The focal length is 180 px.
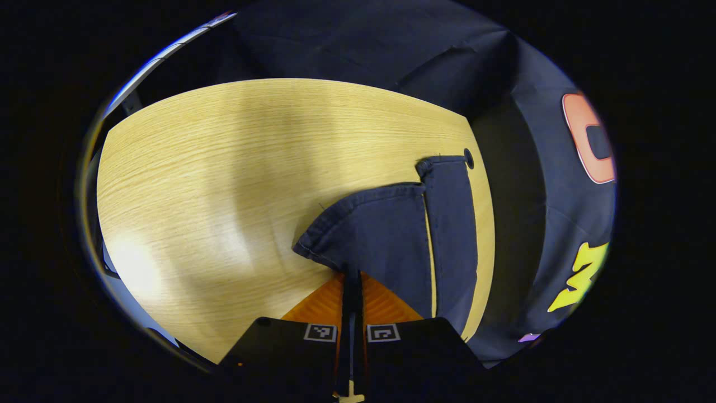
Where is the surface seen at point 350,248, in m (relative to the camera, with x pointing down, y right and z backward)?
(0.044, -0.007, -0.158)

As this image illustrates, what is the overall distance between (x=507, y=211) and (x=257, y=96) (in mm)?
601

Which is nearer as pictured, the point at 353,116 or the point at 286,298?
the point at 286,298

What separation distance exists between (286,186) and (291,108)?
87 mm

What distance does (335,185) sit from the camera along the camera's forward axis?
160 millimetres

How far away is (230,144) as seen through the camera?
0.113 m

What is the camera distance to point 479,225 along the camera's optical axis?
341mm

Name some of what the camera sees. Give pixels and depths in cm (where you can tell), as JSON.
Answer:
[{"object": "jeans", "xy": [386, 240], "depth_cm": 18.0}, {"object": "black cloth wall", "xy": [392, 50]}, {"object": "table", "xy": [224, 168], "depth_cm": 11.0}]

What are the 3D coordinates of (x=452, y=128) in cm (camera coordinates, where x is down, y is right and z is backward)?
(-18.8, 20.5, -31.6)

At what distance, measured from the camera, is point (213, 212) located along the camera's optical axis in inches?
4.07

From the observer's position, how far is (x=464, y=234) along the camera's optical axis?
279mm

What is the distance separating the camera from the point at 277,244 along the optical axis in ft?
0.422

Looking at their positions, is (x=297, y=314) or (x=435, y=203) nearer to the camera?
(x=297, y=314)

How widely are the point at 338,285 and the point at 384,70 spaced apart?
655 mm

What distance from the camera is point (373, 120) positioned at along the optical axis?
0.192 m

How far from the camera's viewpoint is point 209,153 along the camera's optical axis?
10.1 cm

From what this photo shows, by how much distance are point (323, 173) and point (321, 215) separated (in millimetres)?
43

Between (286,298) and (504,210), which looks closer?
(286,298)
